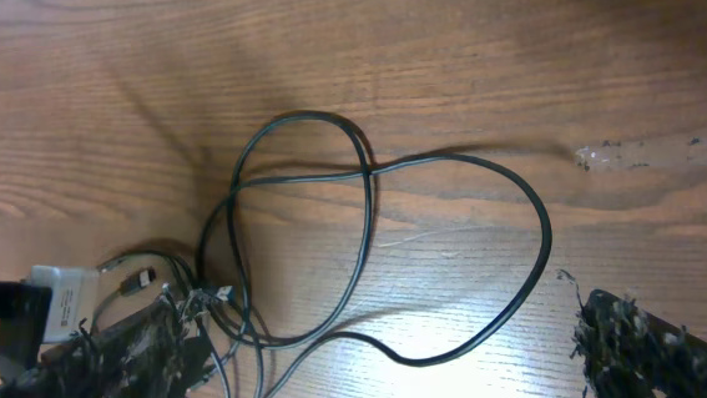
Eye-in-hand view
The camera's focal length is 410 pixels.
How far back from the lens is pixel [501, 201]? 256 millimetres
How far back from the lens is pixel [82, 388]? 70 millimetres
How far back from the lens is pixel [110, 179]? 402 millimetres
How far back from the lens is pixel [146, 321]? 89 millimetres
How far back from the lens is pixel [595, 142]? 232 millimetres
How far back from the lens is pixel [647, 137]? 221 millimetres
